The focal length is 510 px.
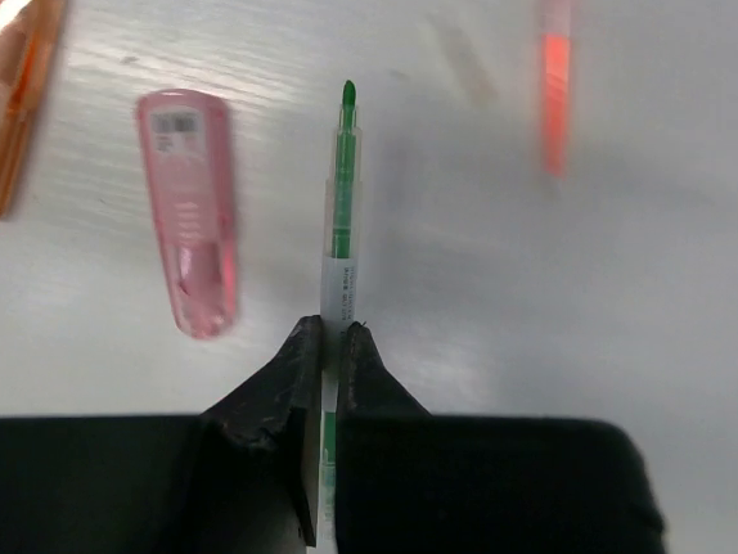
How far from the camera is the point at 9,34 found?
0.148 metres

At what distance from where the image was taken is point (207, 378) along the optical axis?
0.642 feet

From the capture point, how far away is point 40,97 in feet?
0.530

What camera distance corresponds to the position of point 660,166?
0.628 feet

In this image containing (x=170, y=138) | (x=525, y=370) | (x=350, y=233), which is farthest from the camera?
(x=525, y=370)

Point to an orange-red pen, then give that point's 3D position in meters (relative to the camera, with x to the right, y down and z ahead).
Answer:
(556,81), at (0.065, -0.068, 0.177)

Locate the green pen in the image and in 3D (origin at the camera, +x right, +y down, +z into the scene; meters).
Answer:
(345, 184), at (-0.006, -0.023, 0.127)

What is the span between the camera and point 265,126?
173 mm

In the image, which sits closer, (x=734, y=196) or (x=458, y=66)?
(x=458, y=66)

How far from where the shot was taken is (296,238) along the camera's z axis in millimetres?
184

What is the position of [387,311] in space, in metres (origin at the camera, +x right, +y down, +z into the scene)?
(0.007, 0.013, 0.196)

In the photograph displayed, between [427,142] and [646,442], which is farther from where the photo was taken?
[646,442]

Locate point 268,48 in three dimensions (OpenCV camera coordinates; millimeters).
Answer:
(-33, -76, 166)

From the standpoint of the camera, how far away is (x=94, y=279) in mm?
181

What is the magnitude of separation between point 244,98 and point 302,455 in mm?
135

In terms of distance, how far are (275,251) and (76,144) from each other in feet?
0.250

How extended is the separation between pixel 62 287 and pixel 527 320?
0.582 ft

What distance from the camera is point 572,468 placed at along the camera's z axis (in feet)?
0.105

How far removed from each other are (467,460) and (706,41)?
0.687ft
